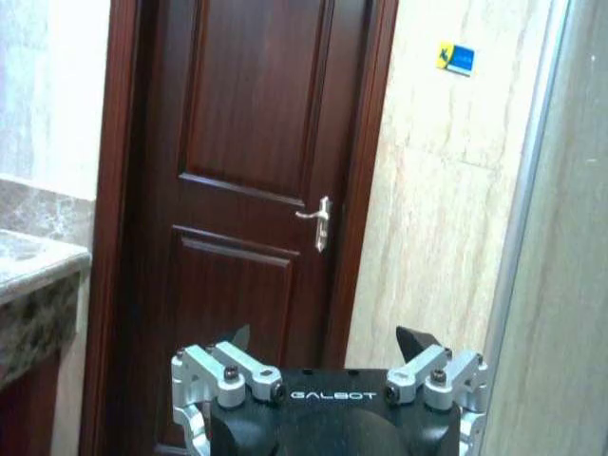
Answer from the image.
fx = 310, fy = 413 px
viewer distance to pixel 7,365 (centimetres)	67.1
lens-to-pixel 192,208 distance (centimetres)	99.8
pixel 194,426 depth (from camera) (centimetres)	14.4
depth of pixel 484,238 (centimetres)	101.2
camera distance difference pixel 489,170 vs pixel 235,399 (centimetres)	87.8
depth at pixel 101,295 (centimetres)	88.4
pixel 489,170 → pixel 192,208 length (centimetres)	97.3
